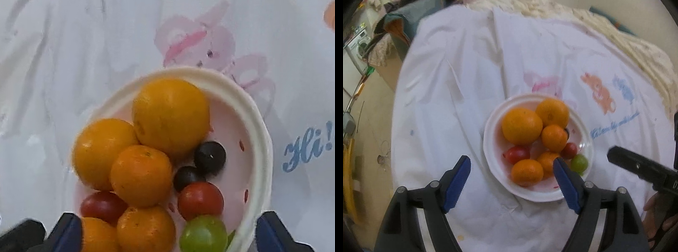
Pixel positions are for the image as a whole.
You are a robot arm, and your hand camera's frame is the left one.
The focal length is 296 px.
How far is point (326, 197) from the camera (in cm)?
15.4
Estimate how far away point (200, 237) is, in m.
0.167
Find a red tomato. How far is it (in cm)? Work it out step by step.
Position in the image: (200, 200)
Endpoints: (177, 204), (222, 196)
Size in the image = √((222 - 177)² + (204 - 196)²) = 46 px
True size ≈ 3.1 cm
Distance = focal length × true size / size in the image = 296 × 3.1 / 46 = 19.9 cm
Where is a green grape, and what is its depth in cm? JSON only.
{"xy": [204, 238], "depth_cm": 16.6}
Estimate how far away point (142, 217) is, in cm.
19.9
